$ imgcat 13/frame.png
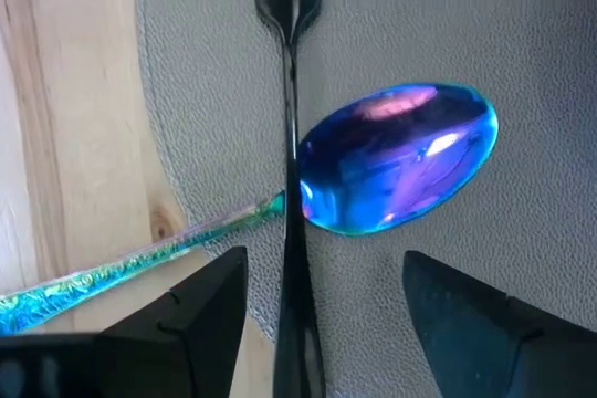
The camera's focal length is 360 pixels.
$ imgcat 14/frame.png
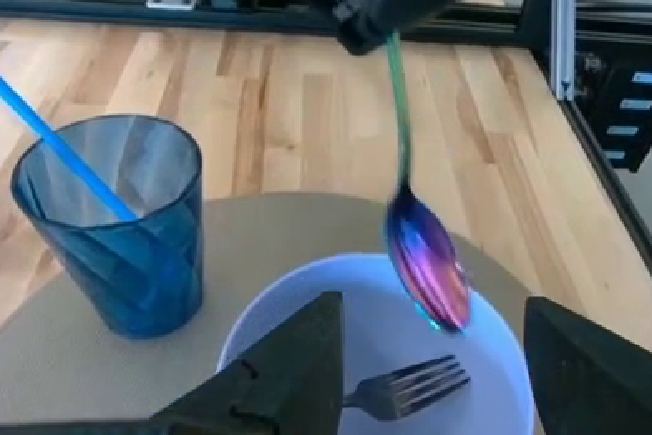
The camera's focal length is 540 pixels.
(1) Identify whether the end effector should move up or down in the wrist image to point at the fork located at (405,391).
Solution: down
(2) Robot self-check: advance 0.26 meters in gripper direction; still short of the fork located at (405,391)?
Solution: No
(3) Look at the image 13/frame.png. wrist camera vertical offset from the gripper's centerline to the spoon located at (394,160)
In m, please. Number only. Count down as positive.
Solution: -0.03
